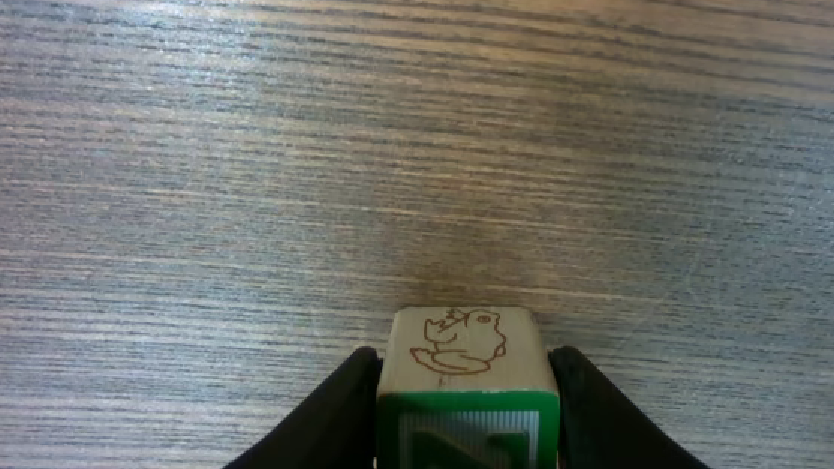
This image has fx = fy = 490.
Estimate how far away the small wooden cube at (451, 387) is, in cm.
7.7
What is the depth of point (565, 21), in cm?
9.3
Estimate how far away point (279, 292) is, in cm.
10.3
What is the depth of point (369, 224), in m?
0.101
